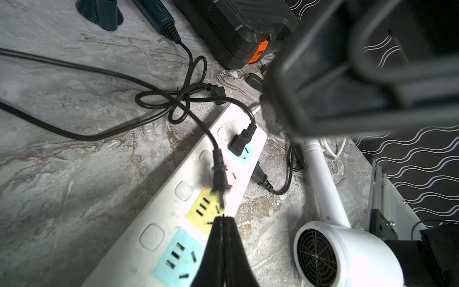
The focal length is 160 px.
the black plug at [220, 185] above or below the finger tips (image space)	above
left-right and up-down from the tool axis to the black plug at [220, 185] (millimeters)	5 left, 28 down
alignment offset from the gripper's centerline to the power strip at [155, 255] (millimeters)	54 left, 43 down
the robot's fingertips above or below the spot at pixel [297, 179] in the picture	below
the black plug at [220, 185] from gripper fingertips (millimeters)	67
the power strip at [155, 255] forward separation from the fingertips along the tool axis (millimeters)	8
